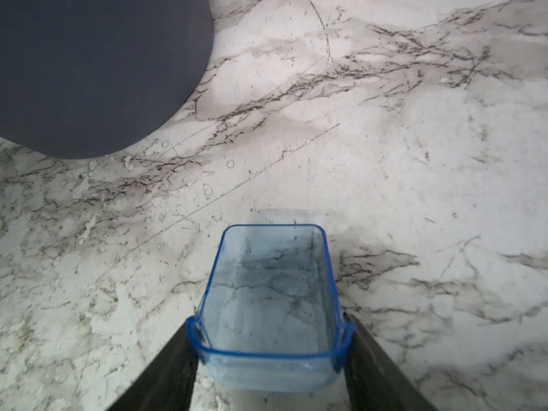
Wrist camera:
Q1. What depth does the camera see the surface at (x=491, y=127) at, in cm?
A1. 13.3 centimetres or so.

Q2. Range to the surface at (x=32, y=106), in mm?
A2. Approximately 118 millimetres.

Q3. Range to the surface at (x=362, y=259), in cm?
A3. 12.5 centimetres from the camera.

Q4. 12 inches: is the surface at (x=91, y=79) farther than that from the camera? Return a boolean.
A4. False

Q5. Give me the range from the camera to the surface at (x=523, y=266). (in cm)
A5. 11.3 centimetres, roughly.

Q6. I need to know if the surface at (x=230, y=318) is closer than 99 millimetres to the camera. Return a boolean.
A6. False

